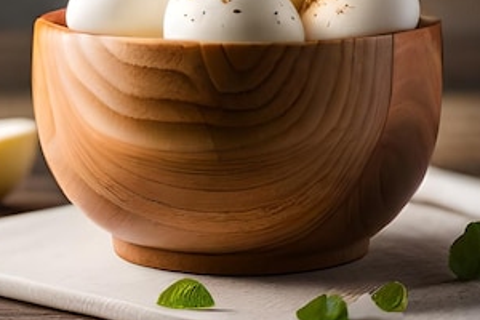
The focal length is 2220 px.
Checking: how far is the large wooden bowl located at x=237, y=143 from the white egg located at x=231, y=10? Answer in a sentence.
The straight-line distance between the large wooden bowl located at x=237, y=143 and the white egg located at x=231, y=10 is 51 millimetres.
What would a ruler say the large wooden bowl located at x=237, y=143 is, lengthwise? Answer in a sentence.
The span of the large wooden bowl located at x=237, y=143 along its longest direction is 152 millimetres.
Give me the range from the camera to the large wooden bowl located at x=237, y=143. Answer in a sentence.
The large wooden bowl located at x=237, y=143 sits 844 millimetres from the camera.
